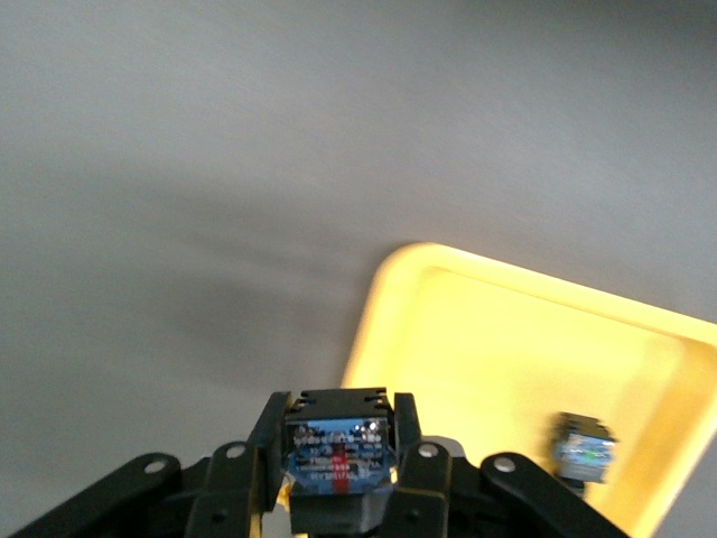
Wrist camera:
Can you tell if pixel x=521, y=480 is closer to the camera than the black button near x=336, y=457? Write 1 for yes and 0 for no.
1
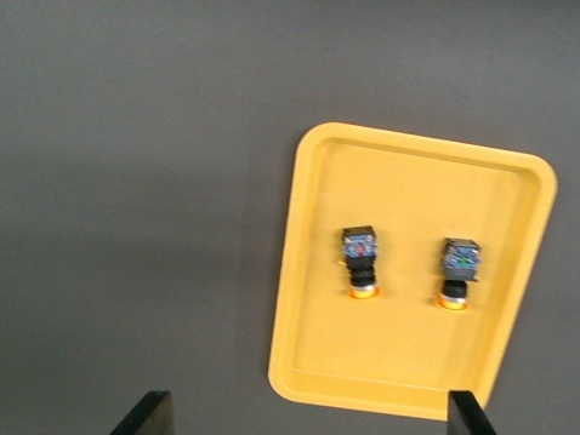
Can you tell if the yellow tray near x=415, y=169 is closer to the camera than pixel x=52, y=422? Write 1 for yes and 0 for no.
1
